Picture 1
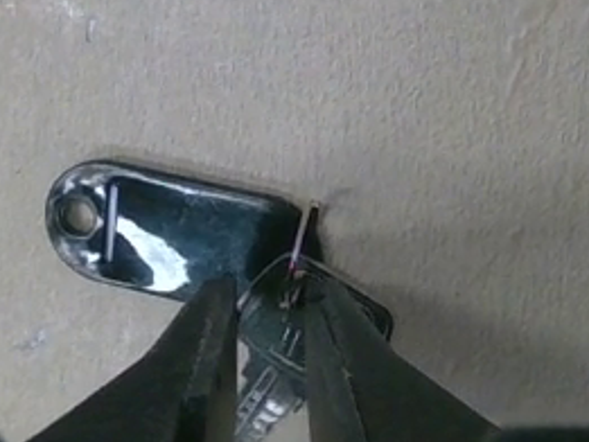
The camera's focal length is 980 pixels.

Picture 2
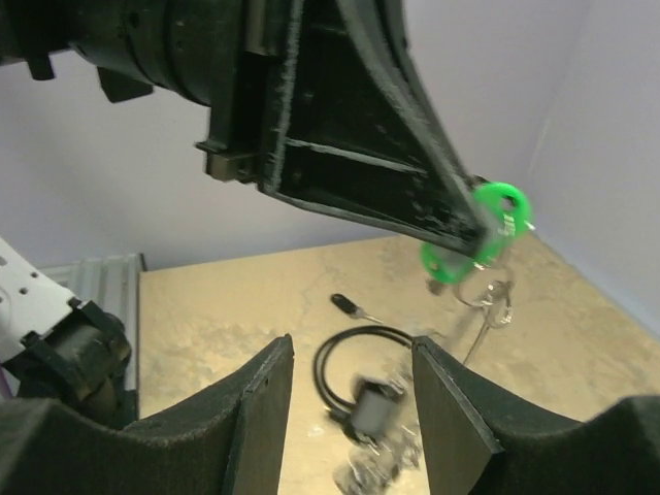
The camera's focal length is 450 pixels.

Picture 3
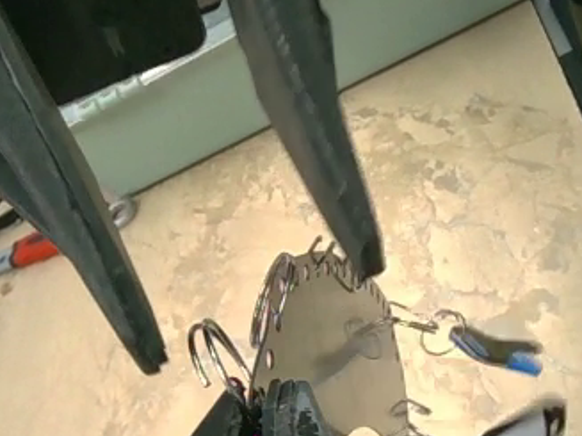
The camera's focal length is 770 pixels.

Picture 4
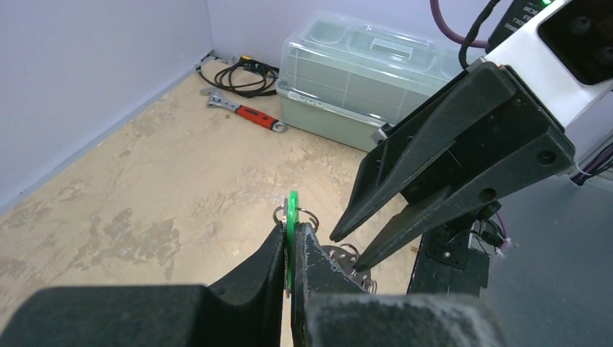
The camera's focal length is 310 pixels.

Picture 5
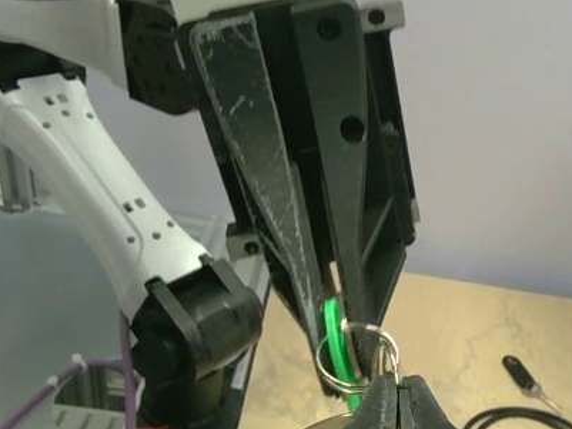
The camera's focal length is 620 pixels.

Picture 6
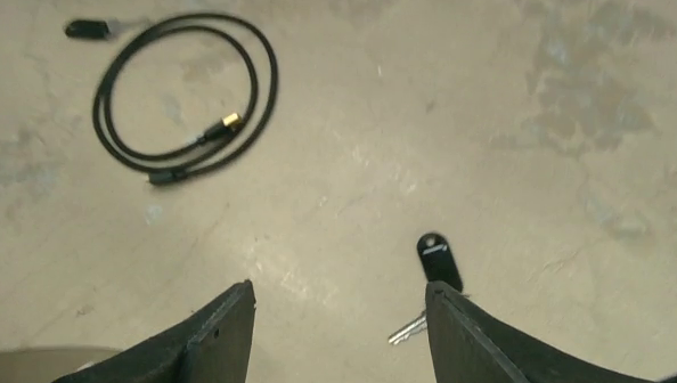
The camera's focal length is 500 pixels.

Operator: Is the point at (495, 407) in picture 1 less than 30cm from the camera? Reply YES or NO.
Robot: YES
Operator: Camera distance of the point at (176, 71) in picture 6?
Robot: Maybe 44cm.
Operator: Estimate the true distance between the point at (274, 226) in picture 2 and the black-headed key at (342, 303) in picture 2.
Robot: 20cm
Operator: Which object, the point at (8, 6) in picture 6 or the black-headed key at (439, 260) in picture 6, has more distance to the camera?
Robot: It's the point at (8, 6) in picture 6.
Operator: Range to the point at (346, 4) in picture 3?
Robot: Looks like 56cm.
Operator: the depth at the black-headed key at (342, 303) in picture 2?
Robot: The depth is 66cm.
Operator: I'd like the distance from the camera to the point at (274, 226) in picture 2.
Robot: 78cm.
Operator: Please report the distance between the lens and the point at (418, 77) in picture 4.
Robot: The depth is 56cm.
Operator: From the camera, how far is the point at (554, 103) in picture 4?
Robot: The camera is 16cm from the point at (554, 103) in picture 4.
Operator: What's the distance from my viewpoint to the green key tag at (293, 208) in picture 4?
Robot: The camera is 14cm from the green key tag at (293, 208) in picture 4.
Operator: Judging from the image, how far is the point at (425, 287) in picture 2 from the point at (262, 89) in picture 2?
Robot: Looks like 59cm.
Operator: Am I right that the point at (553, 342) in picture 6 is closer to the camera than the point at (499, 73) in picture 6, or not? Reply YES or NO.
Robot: YES
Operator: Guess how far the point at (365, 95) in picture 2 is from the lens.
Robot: It's about 16cm away.
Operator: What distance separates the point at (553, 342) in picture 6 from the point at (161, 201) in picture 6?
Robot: I'd say 30cm.
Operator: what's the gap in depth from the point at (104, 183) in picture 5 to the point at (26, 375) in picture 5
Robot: Around 8cm deeper.
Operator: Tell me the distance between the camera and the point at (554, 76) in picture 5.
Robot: 65cm, roughly.
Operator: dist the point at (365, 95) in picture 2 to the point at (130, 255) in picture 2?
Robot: ~66cm
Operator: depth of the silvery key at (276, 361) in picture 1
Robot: That's 17cm.
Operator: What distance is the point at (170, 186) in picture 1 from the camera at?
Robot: Its depth is about 16cm.
